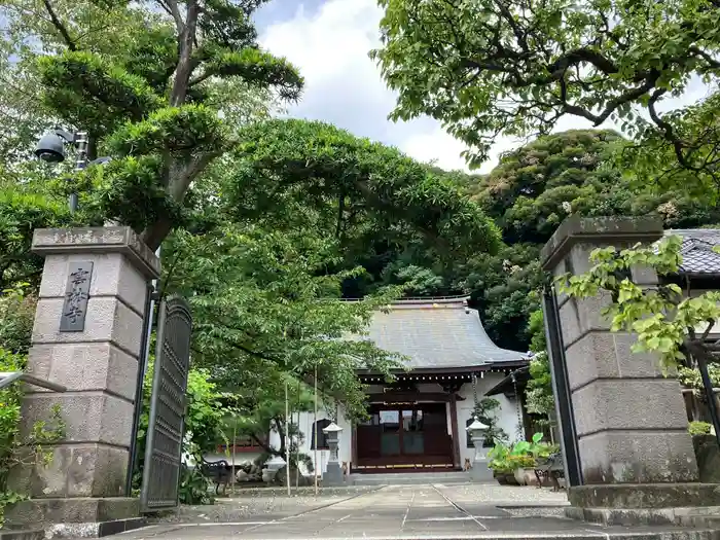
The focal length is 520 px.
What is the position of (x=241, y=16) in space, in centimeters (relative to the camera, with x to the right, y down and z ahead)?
(-152, -325, 670)

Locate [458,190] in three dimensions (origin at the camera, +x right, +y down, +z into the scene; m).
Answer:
(0.93, -0.75, 4.96)

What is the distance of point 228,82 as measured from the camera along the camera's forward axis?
9766 millimetres

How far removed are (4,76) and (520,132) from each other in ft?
31.9

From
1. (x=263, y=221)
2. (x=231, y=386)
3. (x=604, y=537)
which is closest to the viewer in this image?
(x=604, y=537)

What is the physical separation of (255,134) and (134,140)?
113cm

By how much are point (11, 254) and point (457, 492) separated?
8.50 m

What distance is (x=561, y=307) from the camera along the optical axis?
4367 mm

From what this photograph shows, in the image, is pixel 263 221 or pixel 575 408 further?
pixel 263 221

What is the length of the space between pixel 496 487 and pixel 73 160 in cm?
1080

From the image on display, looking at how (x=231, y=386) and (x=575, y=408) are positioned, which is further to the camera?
(x=231, y=386)

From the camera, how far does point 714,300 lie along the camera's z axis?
2377mm

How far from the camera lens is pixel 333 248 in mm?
8508

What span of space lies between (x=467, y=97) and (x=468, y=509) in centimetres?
390

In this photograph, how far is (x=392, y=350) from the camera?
1889 centimetres

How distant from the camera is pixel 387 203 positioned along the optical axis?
5098 mm

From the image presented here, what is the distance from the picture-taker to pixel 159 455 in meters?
4.36

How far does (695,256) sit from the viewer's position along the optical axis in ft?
33.2

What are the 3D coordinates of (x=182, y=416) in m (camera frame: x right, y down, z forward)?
(-1.75, 1.44, 5.14)

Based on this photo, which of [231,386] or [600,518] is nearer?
[600,518]

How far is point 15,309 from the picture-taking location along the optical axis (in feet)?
16.8

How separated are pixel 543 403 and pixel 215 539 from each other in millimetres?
9405

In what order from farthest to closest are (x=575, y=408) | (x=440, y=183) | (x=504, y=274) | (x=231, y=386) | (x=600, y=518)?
(x=504, y=274), (x=231, y=386), (x=440, y=183), (x=575, y=408), (x=600, y=518)
